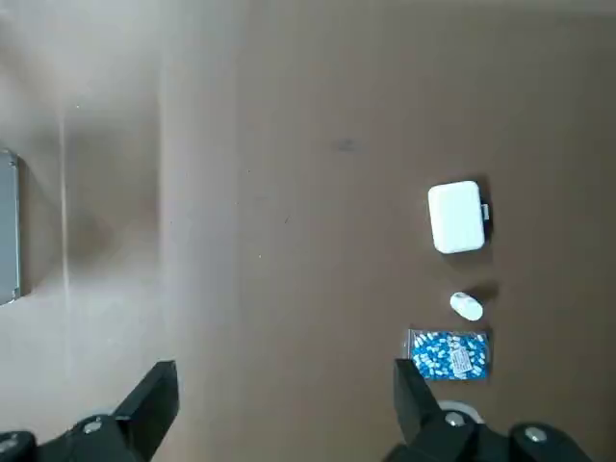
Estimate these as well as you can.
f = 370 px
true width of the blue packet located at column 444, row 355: 8.2 cm
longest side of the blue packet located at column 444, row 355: 13.6 cm
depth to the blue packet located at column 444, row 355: 62.5 cm
